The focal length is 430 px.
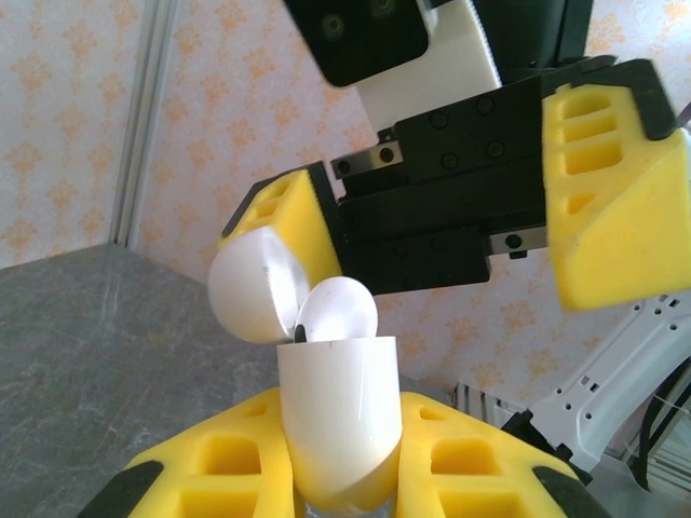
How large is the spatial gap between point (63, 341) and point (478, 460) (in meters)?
0.596

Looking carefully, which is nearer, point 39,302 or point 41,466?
point 41,466

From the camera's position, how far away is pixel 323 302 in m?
0.078

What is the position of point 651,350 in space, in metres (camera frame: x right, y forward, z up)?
(0.281, 0.379, -0.081)

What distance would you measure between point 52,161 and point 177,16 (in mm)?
330

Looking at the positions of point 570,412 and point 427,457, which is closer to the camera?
point 427,457

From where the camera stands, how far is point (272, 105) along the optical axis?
737 mm

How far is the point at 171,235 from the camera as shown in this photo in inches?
33.59

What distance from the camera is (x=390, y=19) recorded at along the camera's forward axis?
0.444 ft

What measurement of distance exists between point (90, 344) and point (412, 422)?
1.903 ft

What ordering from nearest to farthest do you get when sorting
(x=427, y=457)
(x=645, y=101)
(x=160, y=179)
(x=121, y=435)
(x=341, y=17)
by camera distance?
(x=427, y=457) → (x=645, y=101) → (x=341, y=17) → (x=121, y=435) → (x=160, y=179)

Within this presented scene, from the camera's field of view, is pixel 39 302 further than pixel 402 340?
No

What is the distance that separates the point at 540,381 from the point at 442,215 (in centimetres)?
67.5

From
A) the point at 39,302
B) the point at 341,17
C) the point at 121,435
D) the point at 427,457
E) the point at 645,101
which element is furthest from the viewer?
the point at 39,302

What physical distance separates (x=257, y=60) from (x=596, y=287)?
76.0cm

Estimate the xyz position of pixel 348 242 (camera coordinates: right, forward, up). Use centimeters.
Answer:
(0.3, 17.7, 0.7)

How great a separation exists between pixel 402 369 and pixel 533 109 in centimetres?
69.7

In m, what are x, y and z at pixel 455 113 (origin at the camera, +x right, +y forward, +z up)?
(0.039, 0.145, 0.050)

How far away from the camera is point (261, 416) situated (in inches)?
3.05

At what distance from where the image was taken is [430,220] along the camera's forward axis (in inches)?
6.52

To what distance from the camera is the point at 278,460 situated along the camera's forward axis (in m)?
0.063

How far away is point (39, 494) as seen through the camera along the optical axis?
1.164ft

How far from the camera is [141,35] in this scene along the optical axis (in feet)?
2.413
